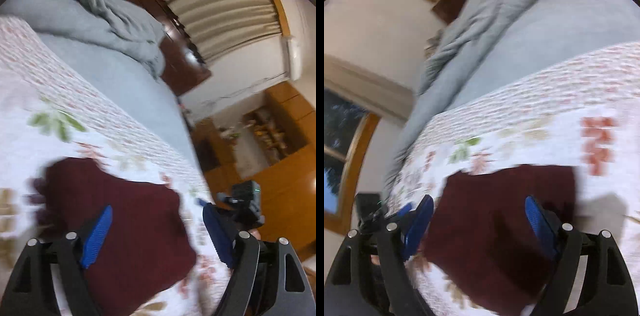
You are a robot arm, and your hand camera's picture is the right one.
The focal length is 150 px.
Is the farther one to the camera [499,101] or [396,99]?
[396,99]

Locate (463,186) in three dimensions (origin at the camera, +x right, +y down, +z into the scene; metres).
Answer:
(-0.044, 0.066, 0.345)

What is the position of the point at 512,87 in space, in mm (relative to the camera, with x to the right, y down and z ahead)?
(80, -183, 354)

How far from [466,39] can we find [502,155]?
2.262 feet

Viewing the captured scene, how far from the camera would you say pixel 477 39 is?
0.588 metres

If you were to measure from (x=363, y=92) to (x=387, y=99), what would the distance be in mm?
295

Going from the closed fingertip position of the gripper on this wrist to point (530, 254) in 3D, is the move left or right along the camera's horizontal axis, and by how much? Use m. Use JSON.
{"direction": "right", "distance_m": 0.068}

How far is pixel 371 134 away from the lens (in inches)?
48.34

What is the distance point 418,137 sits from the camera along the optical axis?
77.3 cm

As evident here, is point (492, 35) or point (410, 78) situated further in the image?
point (410, 78)

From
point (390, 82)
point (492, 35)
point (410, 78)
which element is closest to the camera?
point (492, 35)

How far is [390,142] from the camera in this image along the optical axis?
4.464ft

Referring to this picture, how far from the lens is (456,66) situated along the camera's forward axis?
2.102 ft

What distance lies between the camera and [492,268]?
0.186 meters

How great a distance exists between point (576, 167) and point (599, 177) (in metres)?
0.035

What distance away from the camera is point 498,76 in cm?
43.5

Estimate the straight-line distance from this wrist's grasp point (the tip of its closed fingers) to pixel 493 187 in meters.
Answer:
0.148

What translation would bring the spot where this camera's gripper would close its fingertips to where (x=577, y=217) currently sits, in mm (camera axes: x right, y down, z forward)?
(114, 31, 10)

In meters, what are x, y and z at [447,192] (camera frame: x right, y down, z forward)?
(-0.093, 0.091, 0.382)

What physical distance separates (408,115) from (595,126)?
61.37 inches

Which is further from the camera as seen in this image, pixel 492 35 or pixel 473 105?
pixel 492 35

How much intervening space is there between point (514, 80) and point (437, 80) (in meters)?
0.524

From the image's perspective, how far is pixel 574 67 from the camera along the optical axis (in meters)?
0.207

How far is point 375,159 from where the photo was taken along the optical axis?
4.139 ft

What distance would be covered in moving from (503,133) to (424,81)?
0.838m

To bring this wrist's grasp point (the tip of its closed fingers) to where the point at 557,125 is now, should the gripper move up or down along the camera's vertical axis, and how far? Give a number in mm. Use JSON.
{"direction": "up", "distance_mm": 88}

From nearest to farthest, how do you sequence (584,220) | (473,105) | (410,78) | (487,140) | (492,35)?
(584,220)
(487,140)
(473,105)
(492,35)
(410,78)
